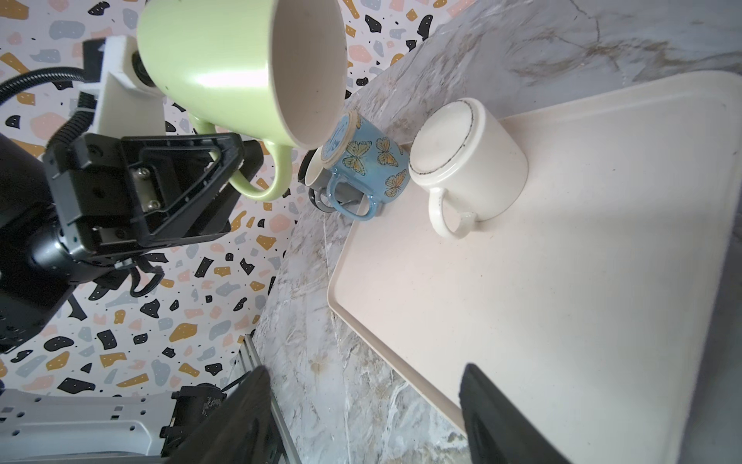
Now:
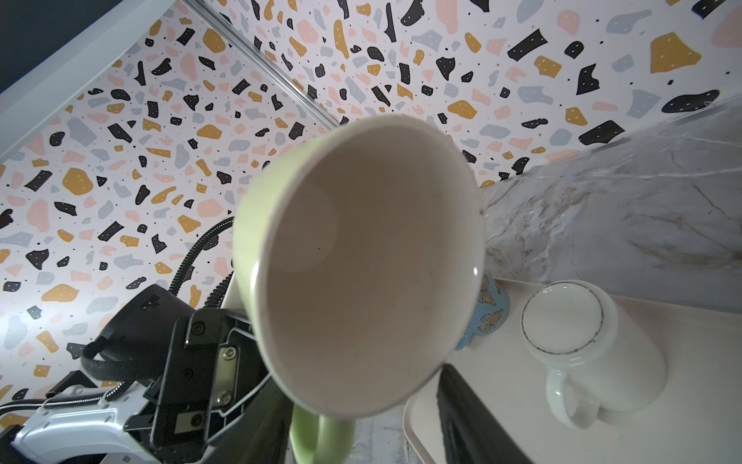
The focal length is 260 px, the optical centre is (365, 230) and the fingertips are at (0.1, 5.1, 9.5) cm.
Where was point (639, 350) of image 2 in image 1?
[504, 150]
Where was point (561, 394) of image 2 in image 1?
[440, 212]
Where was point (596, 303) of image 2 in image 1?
[468, 110]
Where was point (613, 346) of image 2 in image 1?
[481, 144]
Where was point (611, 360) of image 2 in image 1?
[480, 163]
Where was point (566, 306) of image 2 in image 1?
[444, 122]
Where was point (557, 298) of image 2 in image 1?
[437, 121]
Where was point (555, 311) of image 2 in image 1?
[435, 131]
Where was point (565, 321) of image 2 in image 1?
[442, 136]
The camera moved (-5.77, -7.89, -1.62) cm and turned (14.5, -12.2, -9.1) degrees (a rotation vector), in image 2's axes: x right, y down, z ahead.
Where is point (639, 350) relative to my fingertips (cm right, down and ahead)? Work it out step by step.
Same point in image 1: (504, 150)
Lens distortion: small, but non-square pixels can throw off triangulation
Estimated depth ≈ 21.3 cm
Right of the camera ≈ 22.5 cm
Down from the camera ≈ 9.2 cm
Offset = (right, down, depth) - fingertips = (22.5, 9.2, 21.3) - (0.1, 5.1, 9.5) = (22.4, 4.1, 11.8) cm
If I closed now, would that point be between the fingertips? no
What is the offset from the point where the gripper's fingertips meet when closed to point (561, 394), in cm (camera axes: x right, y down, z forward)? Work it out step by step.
Same point in image 1: (440, 212)
Lens distortion: small, but non-square pixels can throw off triangulation
Estimated depth ≈ 22.2 cm
Right of the camera ≈ 16.8 cm
Down from the camera ≈ 13.1 cm
Offset = (right, down, depth) - fingertips = (16.8, 13.1, 22.2) - (0.1, 5.1, 9.5) = (16.7, 8.0, 12.7) cm
If I closed now, would that point be between the fingertips? no
